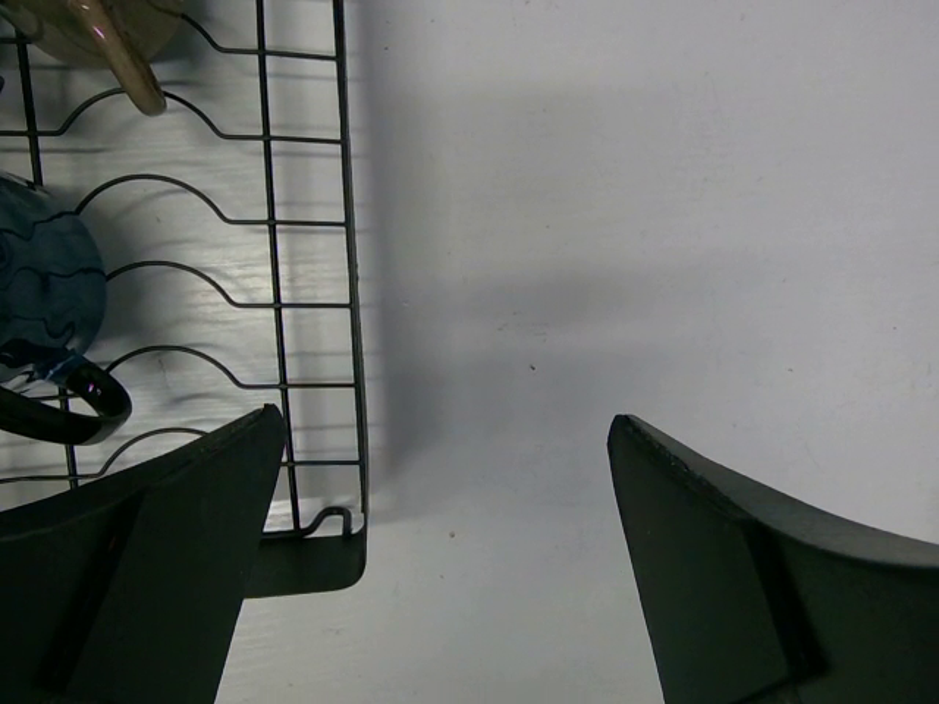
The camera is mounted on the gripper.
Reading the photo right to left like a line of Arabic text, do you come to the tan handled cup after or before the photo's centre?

after

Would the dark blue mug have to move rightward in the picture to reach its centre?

yes

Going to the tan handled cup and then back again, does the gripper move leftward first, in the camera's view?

yes

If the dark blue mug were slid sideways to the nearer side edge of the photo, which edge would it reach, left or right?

left

